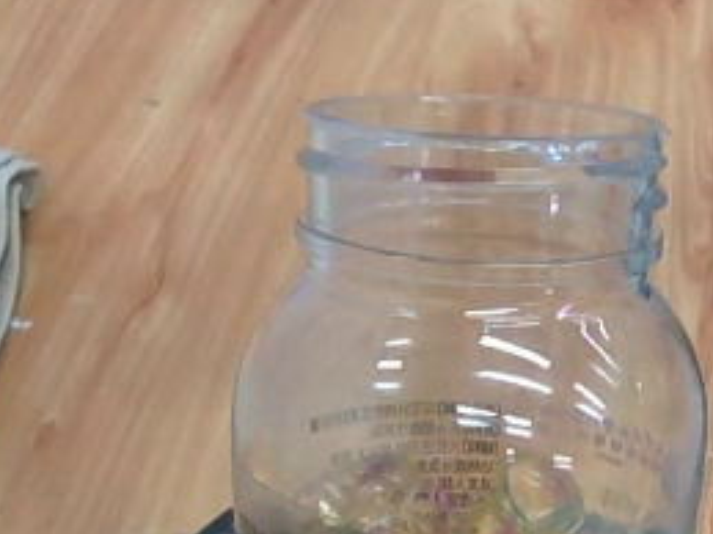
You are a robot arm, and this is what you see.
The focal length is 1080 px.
Find the distance between the surface at (529, 441) and the camera. Give it in inches. Say it as you would aloud. four inches
Where along the depth axis is the surface at (615, 461), counting from the camera in inches? Say it as you would aloud. four inches
Which of the surface at (301, 105) and the surface at (1, 372) is at the greater distance from the camera? the surface at (301, 105)
If you measured straight from the surface at (328, 9) to the surface at (615, 461) with a ruler, what would you get in inches? Say it as you would aloud. fifteen inches
The surface at (122, 287) — depth in inches? Say it as you would aloud. fourteen inches
